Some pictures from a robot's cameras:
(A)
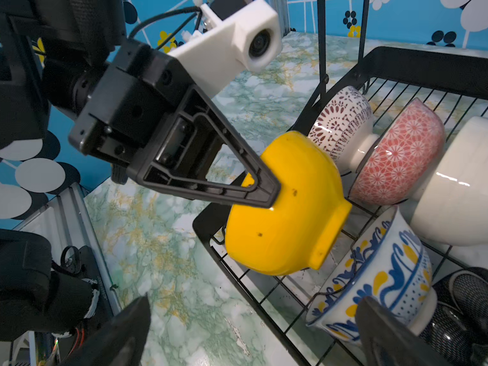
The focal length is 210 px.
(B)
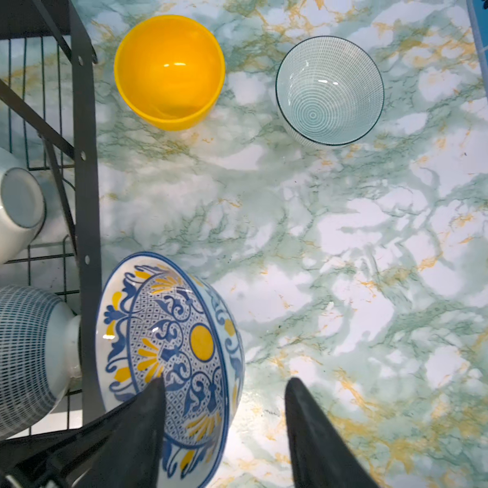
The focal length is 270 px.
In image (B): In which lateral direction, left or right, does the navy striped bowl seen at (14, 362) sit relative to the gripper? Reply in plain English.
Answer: It's left for the navy striped bowl seen at (14, 362).
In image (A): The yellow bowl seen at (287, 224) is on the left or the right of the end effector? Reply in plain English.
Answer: That's right.
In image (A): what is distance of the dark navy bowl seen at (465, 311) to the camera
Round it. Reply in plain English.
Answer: Approximately 17 centimetres.
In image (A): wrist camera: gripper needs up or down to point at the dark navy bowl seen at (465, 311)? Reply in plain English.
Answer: Looks like down.
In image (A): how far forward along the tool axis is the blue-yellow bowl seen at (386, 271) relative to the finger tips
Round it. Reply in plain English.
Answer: 4 centimetres from the fingertips.
